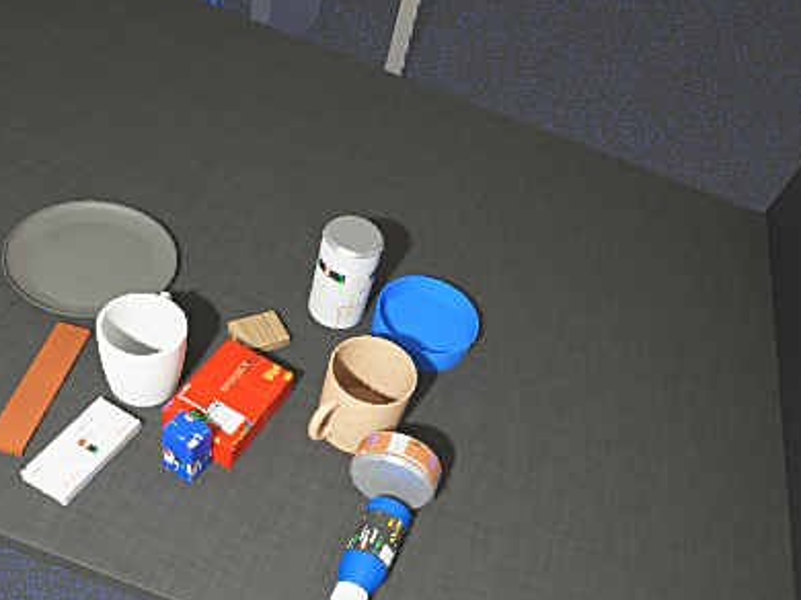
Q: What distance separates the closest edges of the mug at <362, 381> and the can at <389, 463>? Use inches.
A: 0.5
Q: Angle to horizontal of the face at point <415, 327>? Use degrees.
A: 0
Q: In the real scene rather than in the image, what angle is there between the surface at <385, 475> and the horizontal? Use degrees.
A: 90
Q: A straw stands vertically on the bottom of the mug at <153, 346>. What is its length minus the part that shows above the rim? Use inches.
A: 3.3
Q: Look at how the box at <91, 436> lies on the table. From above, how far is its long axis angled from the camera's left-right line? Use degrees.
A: 63
